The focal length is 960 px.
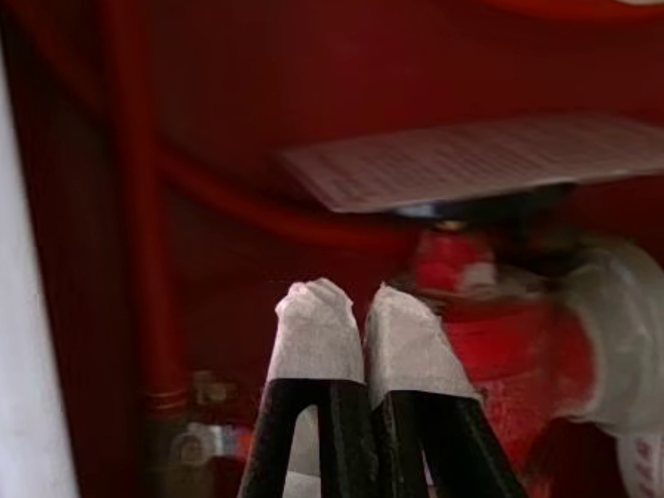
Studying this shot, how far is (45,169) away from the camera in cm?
49.4

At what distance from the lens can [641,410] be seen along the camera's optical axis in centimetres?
51.3

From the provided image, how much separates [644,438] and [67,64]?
1.292 feet

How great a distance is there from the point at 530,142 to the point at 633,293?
0.318 feet

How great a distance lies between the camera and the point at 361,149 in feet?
1.70

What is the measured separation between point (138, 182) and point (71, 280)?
3.62 inches

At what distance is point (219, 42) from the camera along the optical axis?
20.75 inches

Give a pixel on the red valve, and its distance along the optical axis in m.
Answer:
(512, 325), 0.480 m

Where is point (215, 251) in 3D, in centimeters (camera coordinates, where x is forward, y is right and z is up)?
(55.4, -6.8, -0.2)

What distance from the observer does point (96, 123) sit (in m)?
0.48

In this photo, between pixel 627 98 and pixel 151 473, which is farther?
pixel 627 98

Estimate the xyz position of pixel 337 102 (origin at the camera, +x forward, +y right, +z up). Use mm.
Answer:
(555, 2, 82)

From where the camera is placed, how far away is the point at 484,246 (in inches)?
19.55

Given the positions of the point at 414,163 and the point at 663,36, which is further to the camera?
the point at 663,36

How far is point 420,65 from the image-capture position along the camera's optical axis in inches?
22.10

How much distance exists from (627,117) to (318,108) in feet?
0.63

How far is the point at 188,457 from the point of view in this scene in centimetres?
46.6
